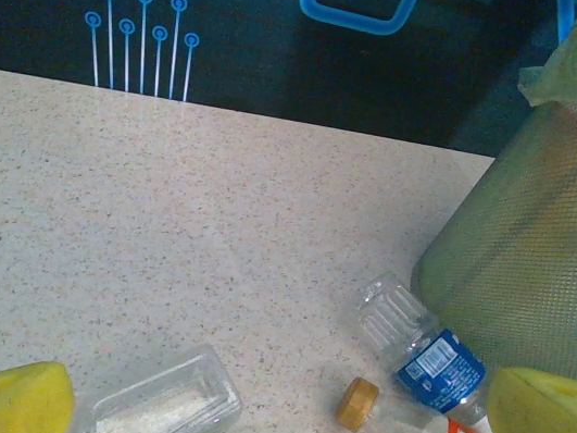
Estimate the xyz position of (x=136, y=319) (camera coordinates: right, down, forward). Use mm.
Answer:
(-131, 88, 355)

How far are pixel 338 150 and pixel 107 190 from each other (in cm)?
30.6

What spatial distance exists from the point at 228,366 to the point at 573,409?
31.4 cm

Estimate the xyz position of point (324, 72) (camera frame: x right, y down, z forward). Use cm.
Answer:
(4.6, -18.5, 55.1)

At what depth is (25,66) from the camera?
1.647 ft

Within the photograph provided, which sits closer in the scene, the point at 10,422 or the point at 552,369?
the point at 10,422

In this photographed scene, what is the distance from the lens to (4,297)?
1.095 feet

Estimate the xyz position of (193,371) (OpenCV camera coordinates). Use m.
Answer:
(-0.065, 0.106, 0.284)

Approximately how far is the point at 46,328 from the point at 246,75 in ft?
1.218

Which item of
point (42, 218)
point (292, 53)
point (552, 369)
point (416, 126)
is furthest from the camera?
point (416, 126)

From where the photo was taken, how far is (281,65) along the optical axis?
1.767ft

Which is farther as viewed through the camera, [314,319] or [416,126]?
[416,126]

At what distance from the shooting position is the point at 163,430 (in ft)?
0.845

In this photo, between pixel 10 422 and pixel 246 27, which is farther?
pixel 246 27

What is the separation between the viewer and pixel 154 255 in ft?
1.312

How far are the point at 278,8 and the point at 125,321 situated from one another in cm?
37.3

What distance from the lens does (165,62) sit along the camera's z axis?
0.519 meters

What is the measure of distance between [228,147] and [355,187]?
16.9 centimetres

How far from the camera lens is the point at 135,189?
1.453 ft

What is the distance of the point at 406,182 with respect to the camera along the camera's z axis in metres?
0.585

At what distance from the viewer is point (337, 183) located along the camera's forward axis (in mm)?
543

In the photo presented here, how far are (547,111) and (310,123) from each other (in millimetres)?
340

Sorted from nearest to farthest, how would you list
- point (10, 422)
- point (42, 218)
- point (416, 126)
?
1. point (10, 422)
2. point (42, 218)
3. point (416, 126)
